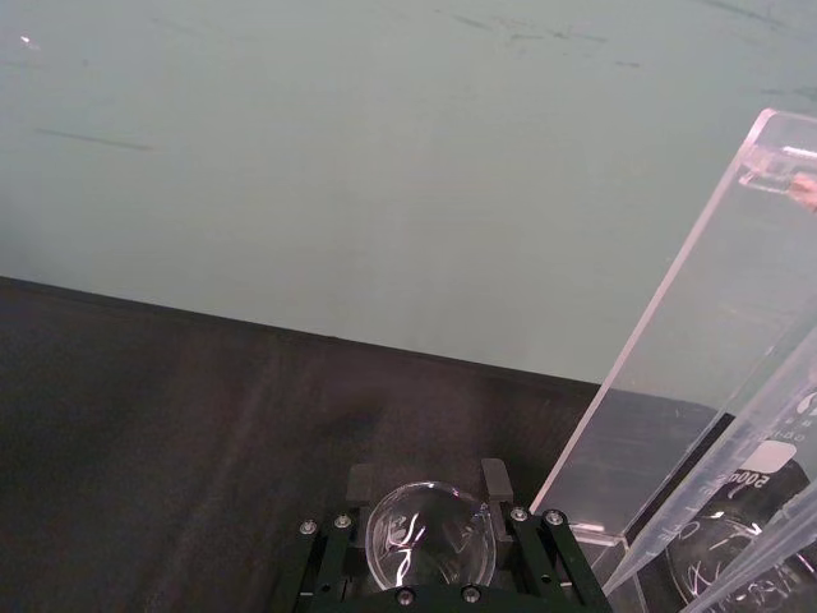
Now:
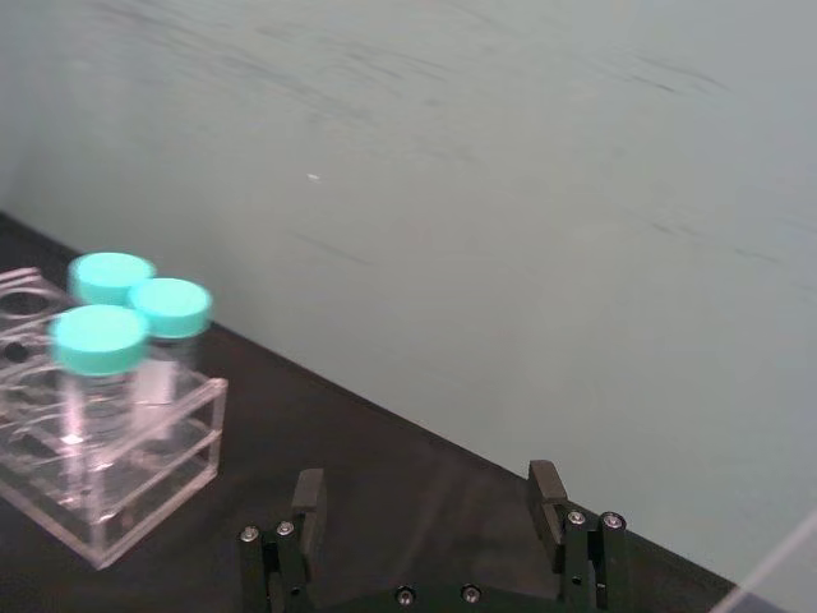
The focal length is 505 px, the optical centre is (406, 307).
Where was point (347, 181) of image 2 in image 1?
[81, 40]
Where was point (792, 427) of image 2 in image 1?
[639, 224]
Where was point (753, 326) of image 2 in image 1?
[590, 124]
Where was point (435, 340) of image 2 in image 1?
[264, 225]
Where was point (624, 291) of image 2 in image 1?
[454, 114]
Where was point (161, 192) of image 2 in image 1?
out of view
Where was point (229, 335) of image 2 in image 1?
out of view
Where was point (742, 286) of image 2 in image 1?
[572, 79]
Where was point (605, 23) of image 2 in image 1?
out of view
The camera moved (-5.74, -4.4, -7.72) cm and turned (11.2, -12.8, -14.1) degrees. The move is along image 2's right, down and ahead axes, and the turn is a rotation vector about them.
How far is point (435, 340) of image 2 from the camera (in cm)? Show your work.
In image 1: (264, 225)
Lens distortion: small
With the camera's turn undone = (264, 225) rotated by (-11.2, 12.8, 14.1) degrees = (392, 308)
Parallax in x = 392 − 435 = -43 px
Pixels from centre = 392 − 406 = -14 px
Depth = (focal length × move right − pixels from centre × move ahead) ÷ parallax = (505 × (-5.74) − (-14) × (-7.72)) ÷ (-43) = (-2898.7 − 108.08) ÷ (-43) = -3006.78 ÷ (-43) = 69.9 cm
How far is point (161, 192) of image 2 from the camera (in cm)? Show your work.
In image 1: out of view, so can't triangulate
Estimated depth ≈ 76.2 cm
